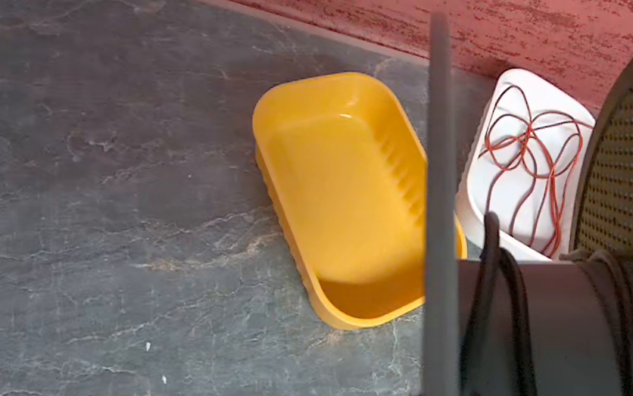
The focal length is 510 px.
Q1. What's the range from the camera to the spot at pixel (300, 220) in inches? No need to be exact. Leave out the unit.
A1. 22

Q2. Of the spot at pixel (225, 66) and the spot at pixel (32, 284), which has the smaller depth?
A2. spot at pixel (32, 284)

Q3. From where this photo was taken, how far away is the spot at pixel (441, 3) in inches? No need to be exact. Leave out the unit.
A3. 24

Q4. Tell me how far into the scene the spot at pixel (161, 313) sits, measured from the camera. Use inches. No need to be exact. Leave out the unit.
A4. 20

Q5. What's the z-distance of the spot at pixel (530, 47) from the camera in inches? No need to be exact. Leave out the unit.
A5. 26

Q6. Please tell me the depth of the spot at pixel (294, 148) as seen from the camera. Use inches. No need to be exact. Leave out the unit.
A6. 23

